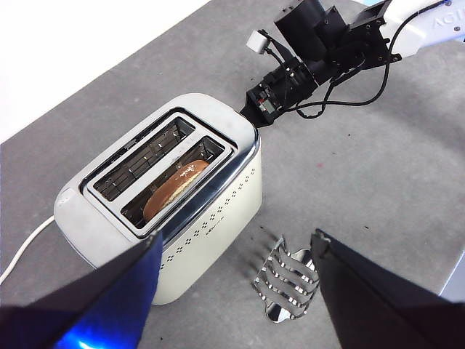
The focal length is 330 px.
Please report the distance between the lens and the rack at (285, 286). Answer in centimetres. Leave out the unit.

48.6

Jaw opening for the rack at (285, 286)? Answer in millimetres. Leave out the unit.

87

